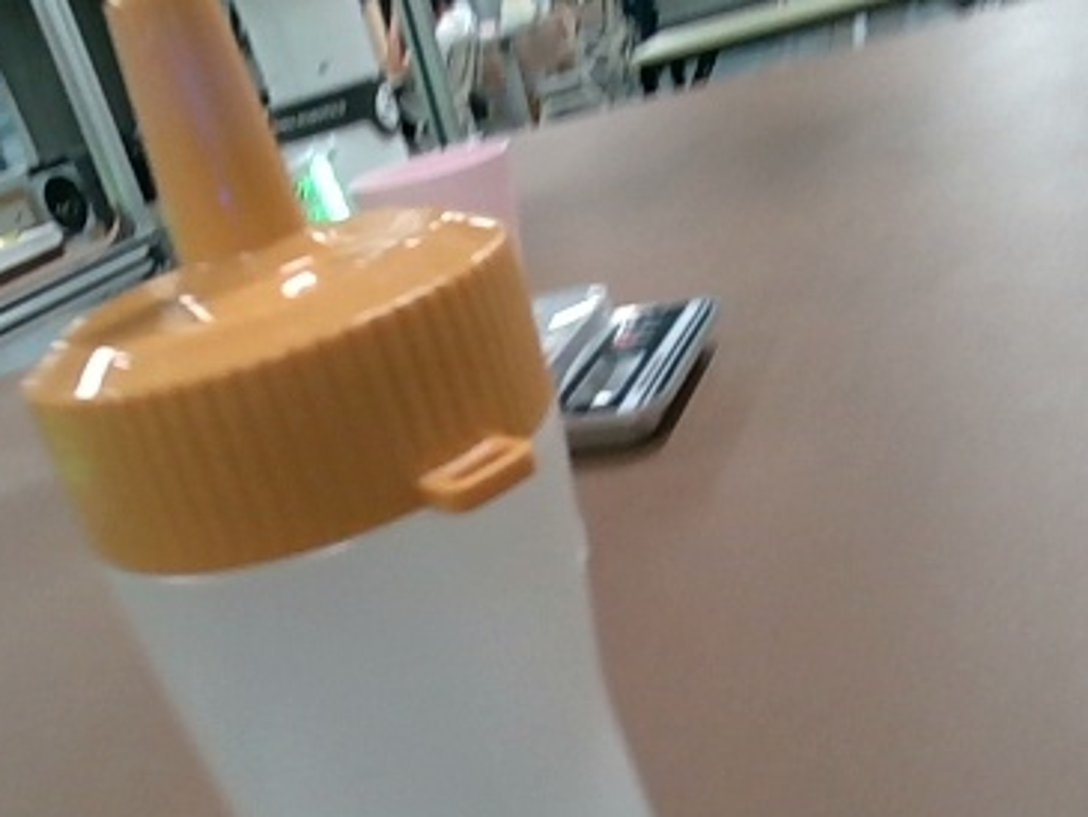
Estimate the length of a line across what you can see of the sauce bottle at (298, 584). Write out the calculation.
True size ≈ 5.1 cm
Endpoints: (136, 629), (576, 509)
Size in the image = √((576 - 136)² + (629 - 509)²) = 456 px
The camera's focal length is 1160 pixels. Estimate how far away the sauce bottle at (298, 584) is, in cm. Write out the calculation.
Distance = focal length × true size / size in the image = 1160 × 5.1 / 456 = 13.0 cm
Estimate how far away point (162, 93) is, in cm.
12.2
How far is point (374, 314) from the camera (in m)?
0.11
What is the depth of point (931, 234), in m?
0.64
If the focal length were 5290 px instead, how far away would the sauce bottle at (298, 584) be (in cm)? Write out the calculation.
Distance = focal length × true size / size in the image = 5290 × 5.1 / 456 = 59.2 cm
